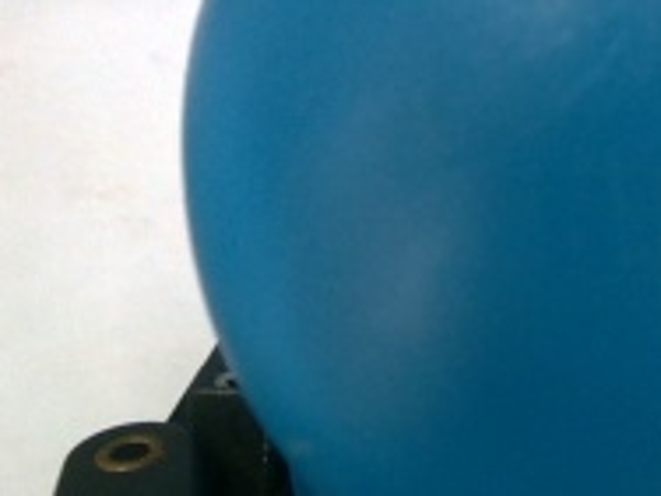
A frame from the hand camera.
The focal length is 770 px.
| sensor-to-bottle seen at column 641, row 258 distance | 4.8 cm |
| real distance the bottle seen at column 641, row 258 to pixel column 135, row 75 | 27.4 cm |
| depth at pixel column 342, row 96 | 5.4 cm |
